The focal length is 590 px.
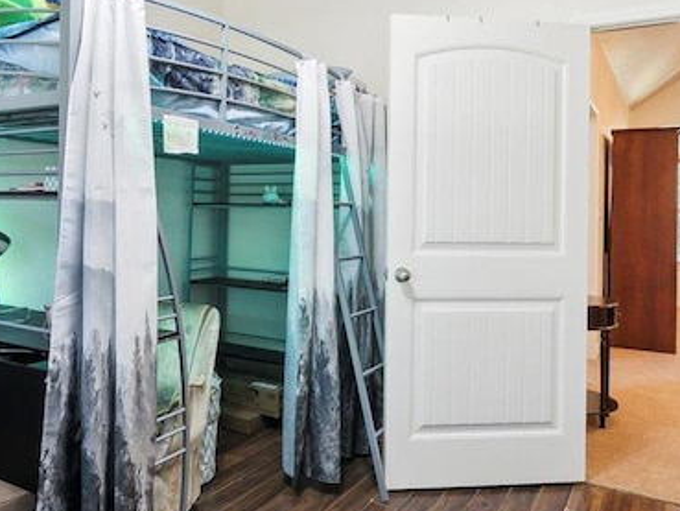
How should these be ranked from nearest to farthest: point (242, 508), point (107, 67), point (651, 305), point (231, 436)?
1. point (107, 67)
2. point (242, 508)
3. point (231, 436)
4. point (651, 305)

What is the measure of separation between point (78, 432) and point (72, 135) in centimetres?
76

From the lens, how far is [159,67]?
5.80ft

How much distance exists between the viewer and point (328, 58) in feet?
11.1

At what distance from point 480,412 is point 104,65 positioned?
2084 mm

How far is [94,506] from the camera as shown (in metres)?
1.50

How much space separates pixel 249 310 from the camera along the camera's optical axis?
12.2ft

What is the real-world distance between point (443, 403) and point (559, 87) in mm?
1481

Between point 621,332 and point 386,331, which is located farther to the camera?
point 621,332

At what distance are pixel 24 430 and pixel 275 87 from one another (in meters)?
1.45

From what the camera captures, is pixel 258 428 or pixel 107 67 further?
pixel 258 428

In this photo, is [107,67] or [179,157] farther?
[179,157]

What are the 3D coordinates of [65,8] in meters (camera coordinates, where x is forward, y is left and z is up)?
(1.42, 0.70, 0.63)

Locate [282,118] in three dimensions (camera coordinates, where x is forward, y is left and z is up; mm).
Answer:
(2332, 233, 552)

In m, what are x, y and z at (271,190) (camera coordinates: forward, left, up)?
(3.40, 0.40, 0.38)

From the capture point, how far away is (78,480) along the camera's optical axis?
1547 mm

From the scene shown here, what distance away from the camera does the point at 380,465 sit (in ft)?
8.50

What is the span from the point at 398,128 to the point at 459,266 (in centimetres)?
66

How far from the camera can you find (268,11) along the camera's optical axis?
3569 millimetres

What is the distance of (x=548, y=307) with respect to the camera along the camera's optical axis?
2.71 metres

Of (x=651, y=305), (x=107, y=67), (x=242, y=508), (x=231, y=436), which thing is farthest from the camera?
(x=651, y=305)

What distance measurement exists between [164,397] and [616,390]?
3.45 meters

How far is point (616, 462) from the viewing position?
9.95 feet
